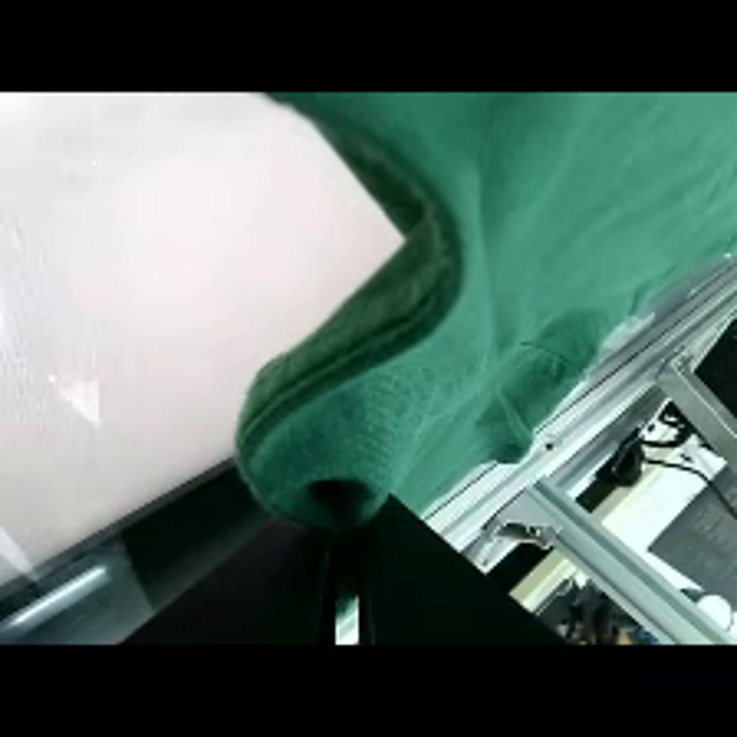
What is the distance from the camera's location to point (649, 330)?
1.781 ft

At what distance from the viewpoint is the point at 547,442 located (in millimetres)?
484

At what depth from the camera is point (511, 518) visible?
1.559 feet

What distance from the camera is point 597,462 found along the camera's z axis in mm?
670

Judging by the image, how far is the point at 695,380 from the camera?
1.820 ft

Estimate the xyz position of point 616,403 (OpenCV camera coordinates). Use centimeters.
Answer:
(18.3, 1.4, 52.8)

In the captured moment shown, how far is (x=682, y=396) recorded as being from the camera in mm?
539

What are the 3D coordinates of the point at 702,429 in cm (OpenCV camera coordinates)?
(23.9, 3.2, 52.6)

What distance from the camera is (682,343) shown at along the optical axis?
568 mm

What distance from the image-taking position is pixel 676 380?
0.544 m

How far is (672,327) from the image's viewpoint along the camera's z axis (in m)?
0.562
